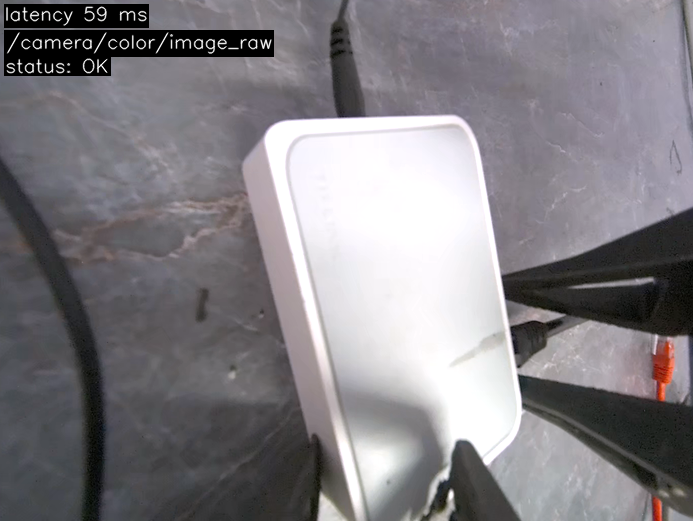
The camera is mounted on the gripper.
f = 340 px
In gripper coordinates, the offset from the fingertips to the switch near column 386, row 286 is 0.3 cm to the right, 4.3 cm up and 1.8 cm forward.
